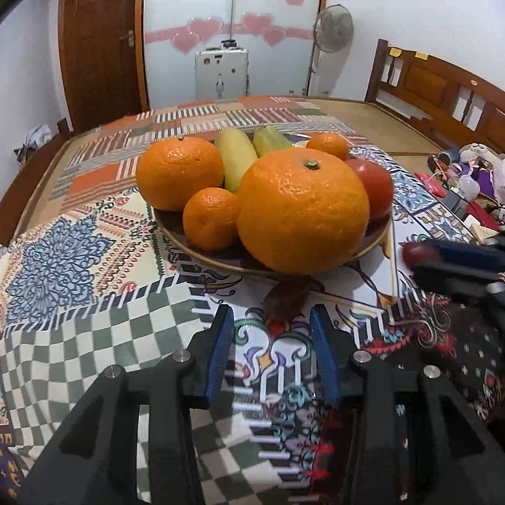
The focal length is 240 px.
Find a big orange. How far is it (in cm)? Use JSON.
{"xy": [303, 218], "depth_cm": 9.0}
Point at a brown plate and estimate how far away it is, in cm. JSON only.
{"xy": [234, 258], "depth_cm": 13.7}
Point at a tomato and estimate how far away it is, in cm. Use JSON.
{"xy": [376, 179], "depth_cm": 14.2}
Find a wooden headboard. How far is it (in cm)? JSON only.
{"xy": [428, 83], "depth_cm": 88.4}
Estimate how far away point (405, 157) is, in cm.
77.8
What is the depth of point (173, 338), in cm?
12.2
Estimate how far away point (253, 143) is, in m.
0.209
